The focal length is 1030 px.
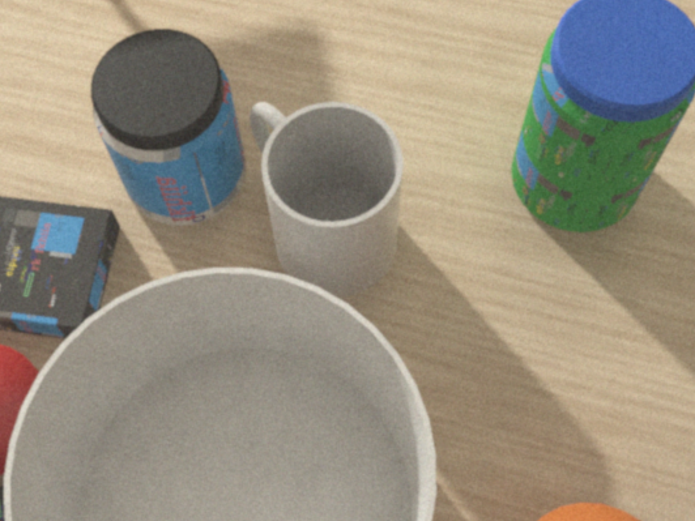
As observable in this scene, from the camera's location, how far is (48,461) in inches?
20.69

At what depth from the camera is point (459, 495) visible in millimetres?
582

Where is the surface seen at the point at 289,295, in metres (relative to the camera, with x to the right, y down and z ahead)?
(-0.030, 0.018, 0.526)

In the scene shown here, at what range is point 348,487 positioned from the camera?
58.0 cm

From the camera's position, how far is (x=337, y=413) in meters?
0.597

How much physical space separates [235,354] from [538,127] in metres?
0.218

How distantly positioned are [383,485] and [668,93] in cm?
25.8

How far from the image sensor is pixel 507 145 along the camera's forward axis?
2.192 ft

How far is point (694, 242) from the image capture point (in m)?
0.640

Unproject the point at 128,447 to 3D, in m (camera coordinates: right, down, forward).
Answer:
(-0.126, 0.108, 0.590)

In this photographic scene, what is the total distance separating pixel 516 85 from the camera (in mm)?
686

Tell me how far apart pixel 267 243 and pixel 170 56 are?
136mm

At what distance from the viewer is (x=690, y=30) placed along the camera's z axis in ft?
1.730

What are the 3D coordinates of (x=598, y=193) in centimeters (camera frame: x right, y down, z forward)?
(14.2, -3.8, 58.9)

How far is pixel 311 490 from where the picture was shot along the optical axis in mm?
580
